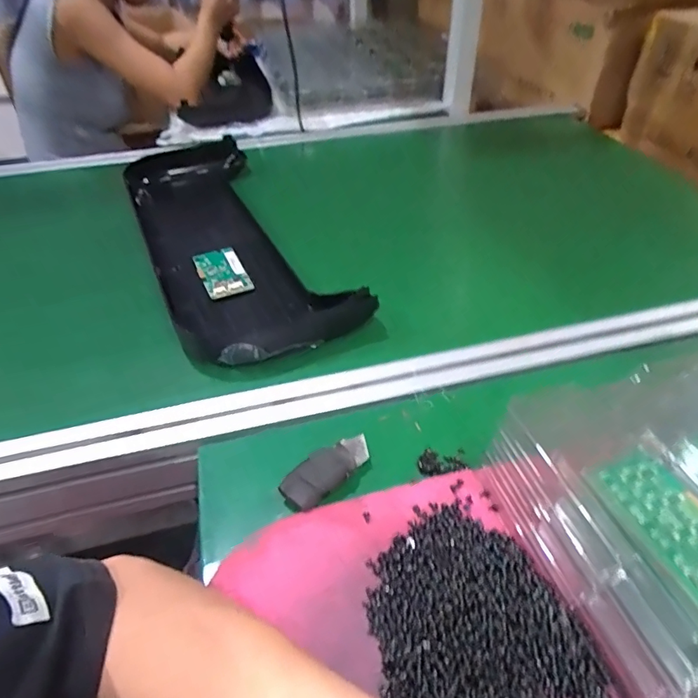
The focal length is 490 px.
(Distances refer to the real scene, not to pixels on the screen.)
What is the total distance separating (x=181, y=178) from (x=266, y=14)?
159.2 cm

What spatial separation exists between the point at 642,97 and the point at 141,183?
39.47 inches

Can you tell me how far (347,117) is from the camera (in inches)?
37.53

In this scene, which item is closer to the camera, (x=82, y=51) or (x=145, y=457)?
(x=145, y=457)

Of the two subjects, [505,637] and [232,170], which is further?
[232,170]

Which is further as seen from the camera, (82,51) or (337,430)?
(82,51)

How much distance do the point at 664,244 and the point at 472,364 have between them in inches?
34.01

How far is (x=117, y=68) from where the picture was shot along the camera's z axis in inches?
39.97

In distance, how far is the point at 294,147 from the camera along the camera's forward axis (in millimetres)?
880

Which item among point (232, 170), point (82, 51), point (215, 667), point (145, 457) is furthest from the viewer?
point (82, 51)

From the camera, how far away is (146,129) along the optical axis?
54.65 inches

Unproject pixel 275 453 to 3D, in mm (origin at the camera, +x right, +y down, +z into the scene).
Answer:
(-60, 85, 400)

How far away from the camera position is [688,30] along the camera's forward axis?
0.854 metres

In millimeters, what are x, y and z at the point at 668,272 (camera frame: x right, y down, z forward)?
(700, -168, 1074)

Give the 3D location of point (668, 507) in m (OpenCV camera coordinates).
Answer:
(0.181, 0.090, 0.278)

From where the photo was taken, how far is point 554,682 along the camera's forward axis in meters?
0.257

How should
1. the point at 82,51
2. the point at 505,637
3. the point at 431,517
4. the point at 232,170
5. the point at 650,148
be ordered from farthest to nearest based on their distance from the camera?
the point at 650,148 → the point at 82,51 → the point at 232,170 → the point at 431,517 → the point at 505,637

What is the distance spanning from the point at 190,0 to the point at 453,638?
1.869 metres

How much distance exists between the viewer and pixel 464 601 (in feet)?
0.897

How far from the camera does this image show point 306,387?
438 mm

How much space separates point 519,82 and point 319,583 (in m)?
1.355

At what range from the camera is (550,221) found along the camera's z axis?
1.104 m

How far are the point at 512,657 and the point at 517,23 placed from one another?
4.774 feet
